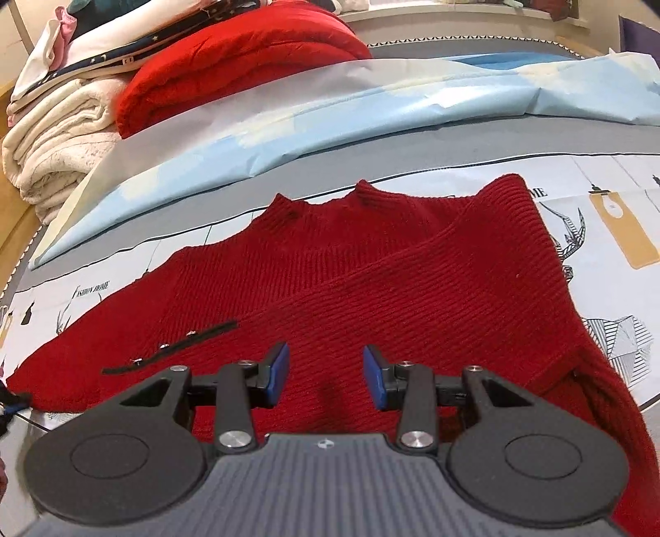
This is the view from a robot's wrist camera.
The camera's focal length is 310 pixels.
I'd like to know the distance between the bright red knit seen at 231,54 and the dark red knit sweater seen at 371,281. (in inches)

20.8

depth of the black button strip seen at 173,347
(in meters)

0.277

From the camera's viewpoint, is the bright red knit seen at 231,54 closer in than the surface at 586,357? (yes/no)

No

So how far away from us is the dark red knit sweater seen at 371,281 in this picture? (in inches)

10.1

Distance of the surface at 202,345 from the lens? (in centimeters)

26.7

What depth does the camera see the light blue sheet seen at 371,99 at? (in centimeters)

49.6

